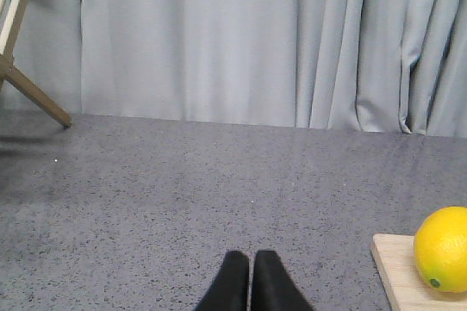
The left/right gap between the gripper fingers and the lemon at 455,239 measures 17 cm right.
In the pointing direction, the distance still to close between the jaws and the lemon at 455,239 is 21 cm.
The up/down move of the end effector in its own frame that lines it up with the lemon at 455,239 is 12 cm down.
